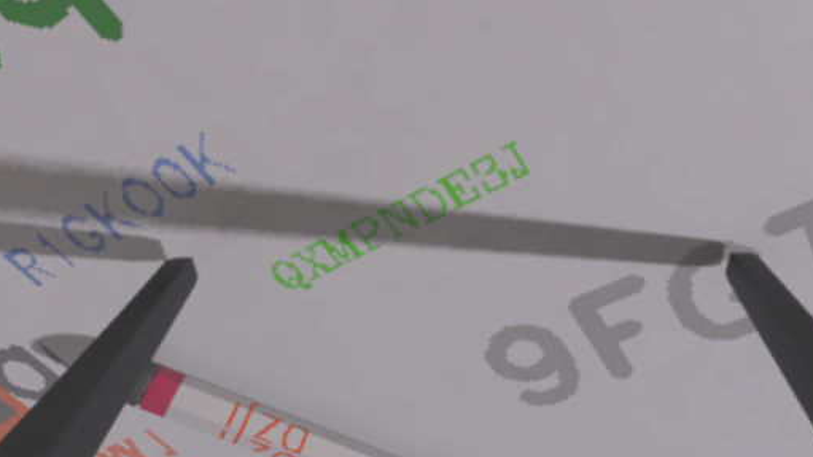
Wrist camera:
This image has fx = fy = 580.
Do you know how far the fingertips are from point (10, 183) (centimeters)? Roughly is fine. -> 8 centimeters.
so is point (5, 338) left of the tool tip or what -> Yes.
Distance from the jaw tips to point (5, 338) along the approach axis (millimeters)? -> 5 millimeters.
